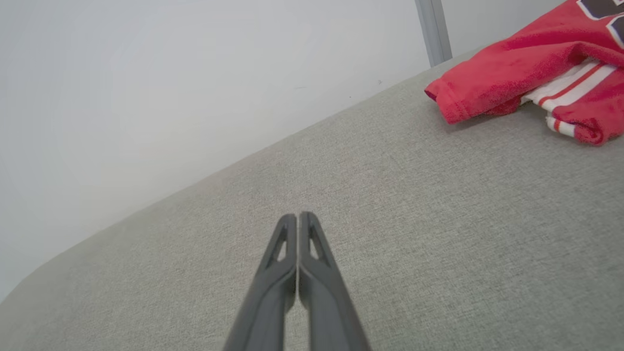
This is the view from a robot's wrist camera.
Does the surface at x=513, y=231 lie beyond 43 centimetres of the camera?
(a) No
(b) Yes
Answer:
(a)
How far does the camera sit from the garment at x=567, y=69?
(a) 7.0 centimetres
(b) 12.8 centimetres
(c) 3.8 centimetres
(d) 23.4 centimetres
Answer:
(d)
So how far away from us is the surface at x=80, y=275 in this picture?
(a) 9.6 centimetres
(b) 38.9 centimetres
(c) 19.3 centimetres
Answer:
(b)
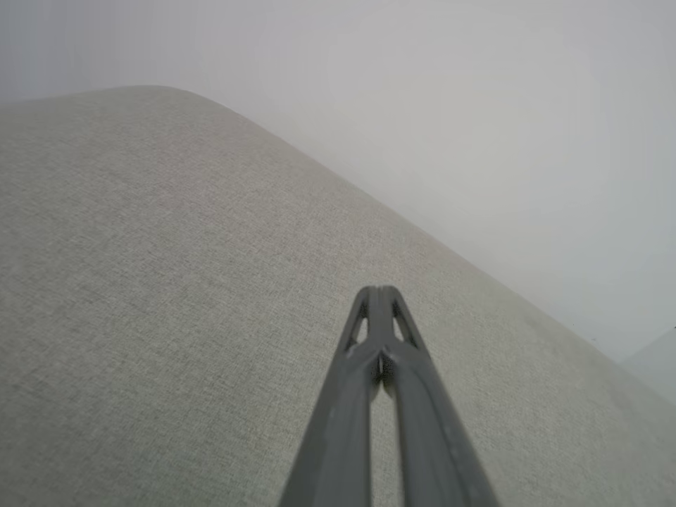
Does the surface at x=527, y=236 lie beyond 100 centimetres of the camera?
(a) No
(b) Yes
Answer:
(a)
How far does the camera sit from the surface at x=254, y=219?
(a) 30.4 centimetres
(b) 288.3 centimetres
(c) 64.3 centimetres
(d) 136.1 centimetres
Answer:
(a)
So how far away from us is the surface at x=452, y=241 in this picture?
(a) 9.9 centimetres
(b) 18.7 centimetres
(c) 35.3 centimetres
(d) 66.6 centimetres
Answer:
(d)
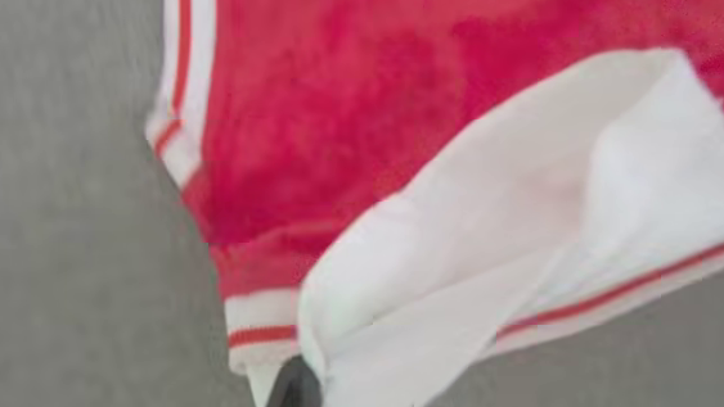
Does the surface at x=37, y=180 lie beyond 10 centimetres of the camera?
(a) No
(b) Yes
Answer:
(b)
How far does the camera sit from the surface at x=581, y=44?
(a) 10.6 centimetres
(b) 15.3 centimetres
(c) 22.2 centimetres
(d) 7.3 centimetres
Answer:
(c)
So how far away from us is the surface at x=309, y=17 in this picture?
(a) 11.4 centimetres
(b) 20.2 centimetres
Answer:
(b)
